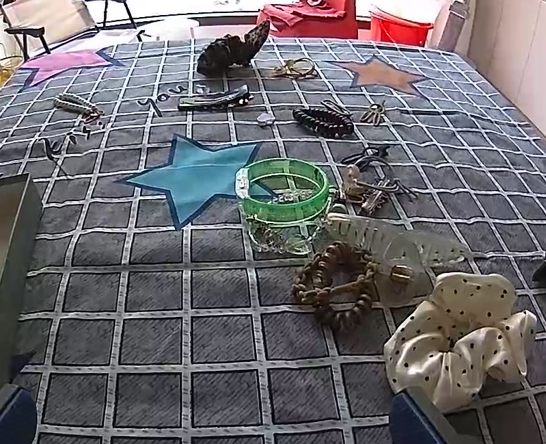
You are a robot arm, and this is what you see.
Of point x=75, y=1 and point x=357, y=414, nearest the camera position is point x=357, y=414.
Point x=542, y=263 and point x=75, y=1 are 195.2 centimetres apart.
The camera sees point x=491, y=131 at a depth of 47.0 centimetres.
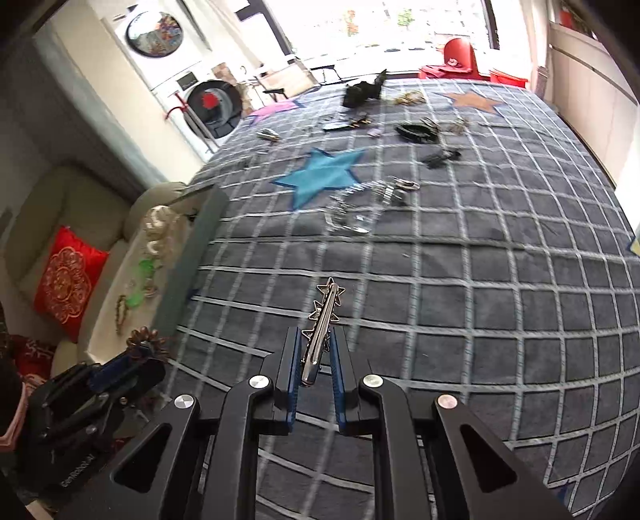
Of point x=336, y=454 and point x=382, y=205, nearest the camera position is point x=336, y=454.
Point x=304, y=266 and point x=217, y=107 are 188.1 centimetres apart.
The camera sees point x=353, y=113 at a depth of 37.0 centimetres.
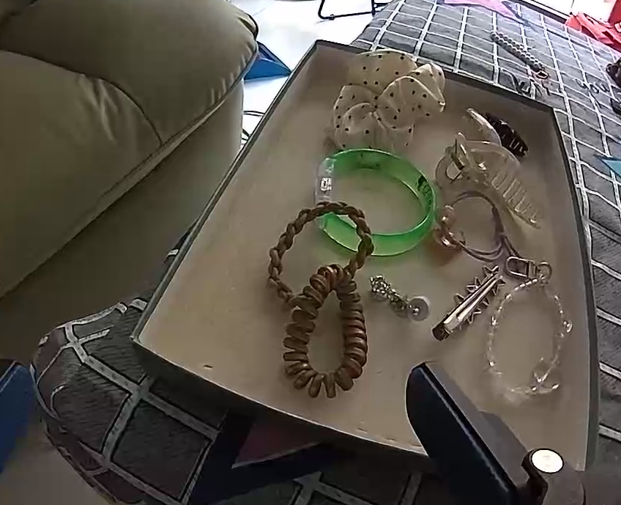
Of point x=452, y=108 and point x=253, y=348, nearest the camera position is point x=253, y=348.
Point x=253, y=348 and point x=106, y=347 are 7.2 centimetres apart.
The camera sees point x=113, y=37 at a depth of 51.0 centimetres.
